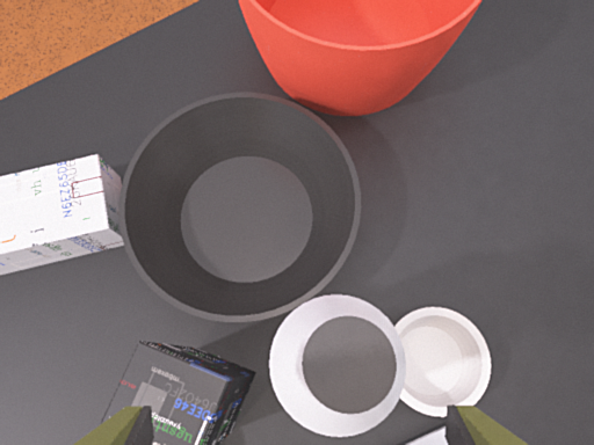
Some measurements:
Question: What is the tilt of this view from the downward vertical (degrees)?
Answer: 16 degrees

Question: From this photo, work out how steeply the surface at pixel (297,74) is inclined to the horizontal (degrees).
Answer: 81 degrees

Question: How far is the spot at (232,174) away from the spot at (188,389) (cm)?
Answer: 18 cm

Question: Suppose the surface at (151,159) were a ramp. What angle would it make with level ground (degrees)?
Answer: 58 degrees

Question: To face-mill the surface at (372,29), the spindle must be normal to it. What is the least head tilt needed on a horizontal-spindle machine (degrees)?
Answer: 90 degrees

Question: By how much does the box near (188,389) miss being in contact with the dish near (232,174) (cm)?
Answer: 2 cm

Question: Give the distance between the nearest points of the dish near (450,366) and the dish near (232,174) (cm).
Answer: 5 cm

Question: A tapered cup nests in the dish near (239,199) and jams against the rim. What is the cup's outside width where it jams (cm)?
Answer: 14 cm

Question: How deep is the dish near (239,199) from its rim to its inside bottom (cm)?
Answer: 4 cm

